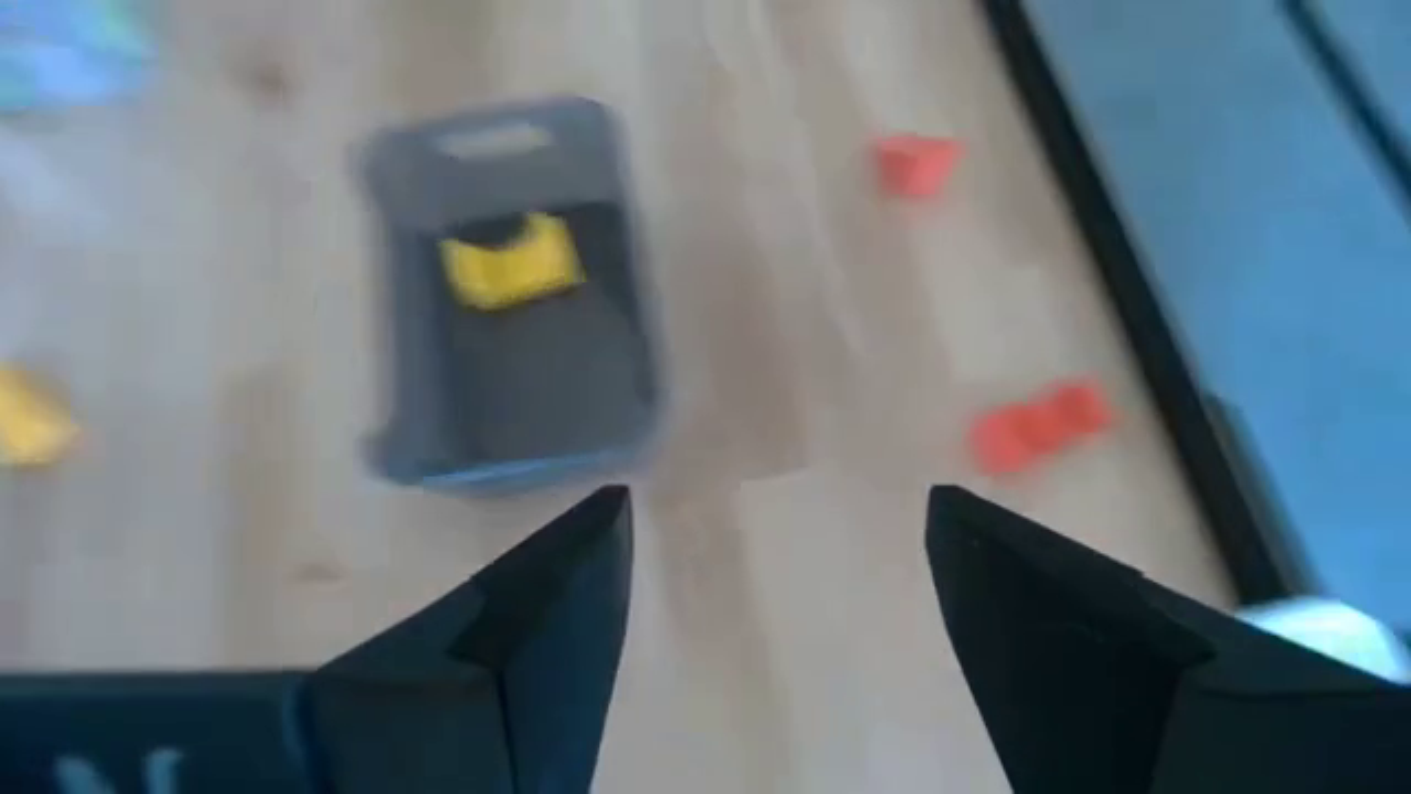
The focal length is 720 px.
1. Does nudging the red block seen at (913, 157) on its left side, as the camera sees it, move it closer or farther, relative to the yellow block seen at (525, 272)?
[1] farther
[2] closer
[1]
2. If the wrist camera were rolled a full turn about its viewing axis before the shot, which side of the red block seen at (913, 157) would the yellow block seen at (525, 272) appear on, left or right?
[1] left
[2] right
[1]
